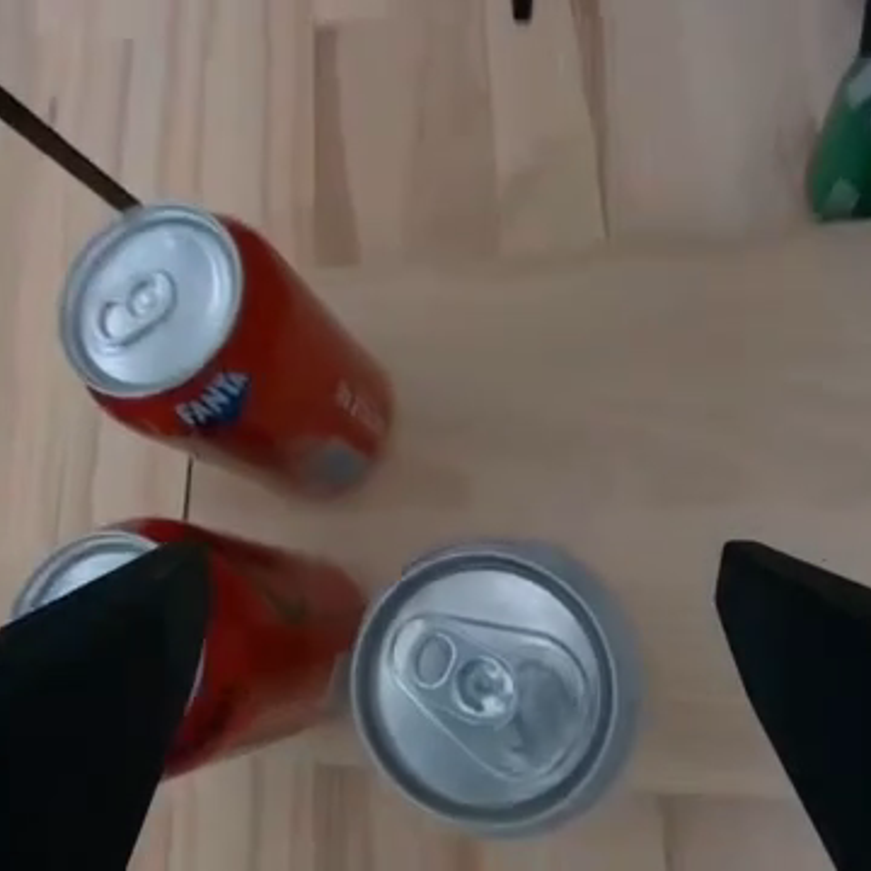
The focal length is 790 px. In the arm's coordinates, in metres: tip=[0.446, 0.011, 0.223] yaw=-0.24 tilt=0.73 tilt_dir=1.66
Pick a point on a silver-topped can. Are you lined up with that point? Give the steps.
Silver-topped can: pixel (487, 685)
Spot straight below the gripper: (523, 616)
Error right in the image ≈ -0.006 m
Error up in the image ≈ -0.013 m
Image right, in the arm's axes = (cos(yaw), sin(yaw)) = (cos(-0.24), sin(-0.24)) = (0.971, -0.238)
Image up, in the arm's axes = (-sin(yaw), cos(yaw)) = (0.238, 0.971)
Move = error right × image right + error up × image up = -0.006 × (0.971, -0.238) + (-0.013) × (0.238, 0.971) = (-0.009, -0.011) m
Target = tip + move = (0.446, 0.011) + (-0.009, -0.011) = (0.437, 0.000) m
Distance to move = √((-0.009)² + (-0.011)²) = 0.014 m
Lined up (within 0.02 m)? 0.014 < 0.02, so yes
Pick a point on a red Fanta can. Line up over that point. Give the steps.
Red Fanta can: pixel (216, 352)
Spot straight below the gripper: (523, 616)
Error right in the image ≈ -0.067 m
Error up in the image ≈ 0.063 m
Image right, in the arm's axes = (cos(yaw), sin(yaw)) = (cos(-0.24), sin(-0.24)) = (0.971, -0.238)
Image up, in the arm's axes = (-sin(yaw), cos(yaw)) = (0.238, 0.971)
Move = error right × image right + error up × image up = -0.067 × (0.971, -0.238) + 0.063 × (0.238, 0.971) = (-0.050, 0.077) m
Target = tip + move = (0.446, 0.011) + (-0.050, 0.077) = (0.396, 0.088) m
Distance to move = √((-0.050)² + 0.077²) = 0.092 m
Lined up before the move (within 0.02 m)? 0.092 ≥ 0.02, so no
